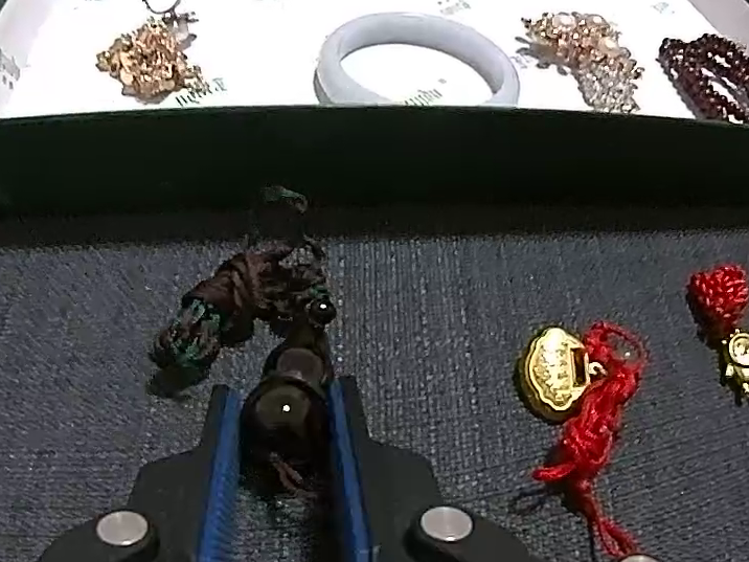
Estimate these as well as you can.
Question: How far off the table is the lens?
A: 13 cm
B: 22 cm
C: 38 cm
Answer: A: 13 cm

